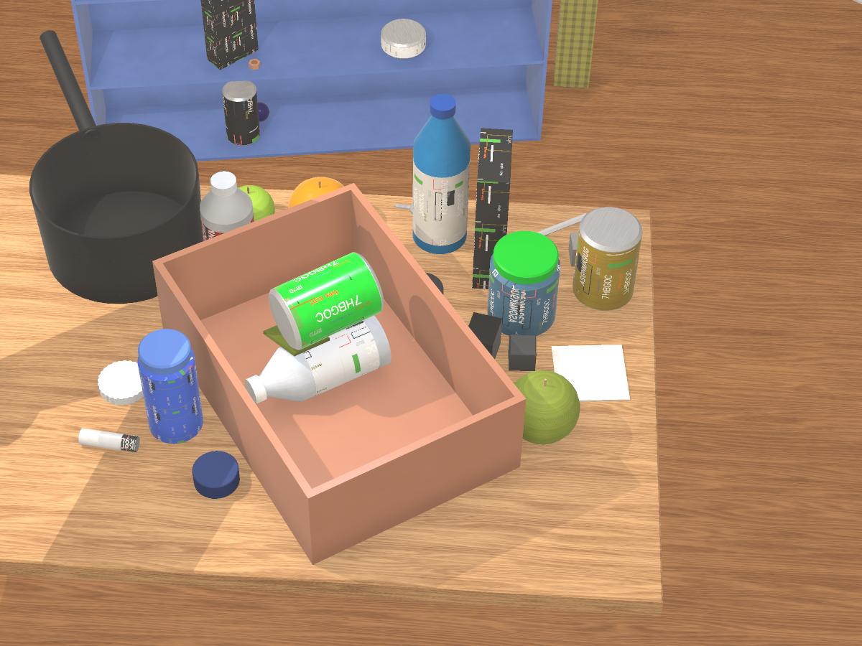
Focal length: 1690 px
The estimated depth of the point at 409,67 from the camera is 3.19 meters.
In this image, the depth of the jar located at 524,283 is roughly 1.93 meters.
The box located at 490,199 is at a depth of 1.94 meters.
Looking through the camera, the cap located at 121,383 is about 1.93 meters away.
The can located at 607,258 lies at roughly 1.96 meters from the camera.
